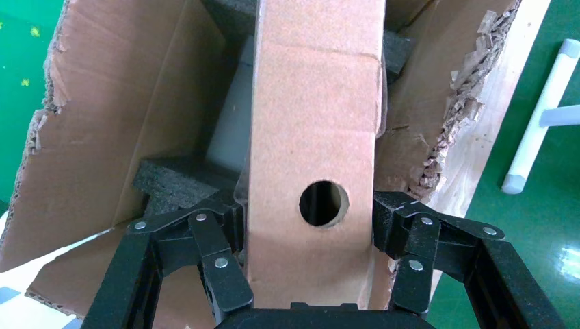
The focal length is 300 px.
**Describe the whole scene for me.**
A black gripper is holding a long brown cardboard piece with a round hole in it. Beneath it is an open cardboard box with rough torn edges and dark foam inside. The surroundings include green surfaces and a white object off to the right.

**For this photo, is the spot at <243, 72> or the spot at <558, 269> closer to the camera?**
The spot at <243, 72>

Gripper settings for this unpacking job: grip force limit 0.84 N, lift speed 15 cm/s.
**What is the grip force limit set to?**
0.84 N

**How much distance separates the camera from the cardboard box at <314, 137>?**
11.9cm

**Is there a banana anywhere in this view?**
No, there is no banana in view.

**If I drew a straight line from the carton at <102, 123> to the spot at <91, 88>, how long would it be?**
4.3cm

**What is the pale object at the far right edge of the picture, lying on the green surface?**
A white T-shaped plastic-looking piece

